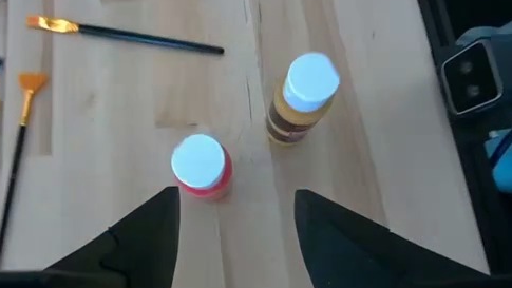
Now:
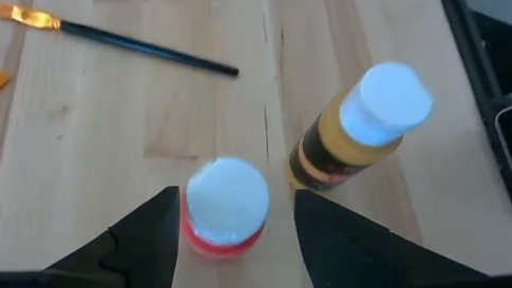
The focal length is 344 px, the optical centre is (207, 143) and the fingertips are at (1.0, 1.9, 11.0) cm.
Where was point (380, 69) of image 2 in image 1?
[303, 59]
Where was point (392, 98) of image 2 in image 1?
[313, 80]
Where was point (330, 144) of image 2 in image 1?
[282, 112]
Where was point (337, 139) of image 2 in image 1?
[284, 109]
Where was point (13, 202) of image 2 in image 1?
[66, 171]
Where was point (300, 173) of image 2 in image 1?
[272, 130]
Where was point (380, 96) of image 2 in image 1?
[305, 79]
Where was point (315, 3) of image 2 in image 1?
out of view
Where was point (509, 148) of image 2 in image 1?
[451, 93]
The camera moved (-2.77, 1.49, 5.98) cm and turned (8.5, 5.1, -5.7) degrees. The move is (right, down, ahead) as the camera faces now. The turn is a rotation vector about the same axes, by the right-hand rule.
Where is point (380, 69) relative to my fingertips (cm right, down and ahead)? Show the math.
Match in image 1: (303, 59)
Lens distortion: small
Corrected for the turn = (303, 59) rotated by (-8.5, -5.1, 5.7) degrees = (274, 121)
Parallax in x = 274 - 380 = -106 px
Pixels from centre = 274 - 207 = 67 px
Depth = (focal length * move right - pixels from centre * move ahead) / parallax = (344 * (-2.77) - 67 * 5.98) / (-106) = (-952.88 - 400.66) / (-106) = -1353.54 / (-106) = 12.8 cm
Right of the camera = (x - centre x) * depth / focal length = (380 - 207) * 12.8 / 344 = 6.4 cm
Down from the camera = (y - centre y) * depth / focal length = (69 - 143) * 12.8 / 344 = -2.8 cm
Offset = (right, down, depth) - fingertips = (6.4, -2.8, 12.8) - (1.0, 1.9, 11.0) = (5.4, -4.7, 1.8) cm
Between the fingers? no
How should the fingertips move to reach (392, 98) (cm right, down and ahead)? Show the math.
Match in image 1: (313, 80)
Lens distortion: small
Corrected for the turn = (313, 80) rotated by (-8.5, -5.1, 5.7) degrees = (282, 141)
Parallax in x = 282 - 392 = -110 px
Pixels from centre = 282 - 207 = 75 px
Depth = (focal length * move right - pixels from centre * move ahead) / parallax = (344 * (-2.77) - 75 * 5.98) / (-110) = (-952.88 - 448.5) / (-110) = -1401.38 / (-110) = 12.7 cm
Right of the camera = (x - centre x) * depth / focal length = (392 - 207) * 12.7 / 344 = 6.8 cm
Down from the camera = (y - centre y) * depth / focal length = (98 - 143) * 12.7 / 344 = -1.7 cm
Offset = (right, down, depth) - fingertips = (6.8, -1.7, 12.7) - (1.0, 1.9, 11.0) = (5.8, -3.6, 1.7) cm
Between the fingers? no
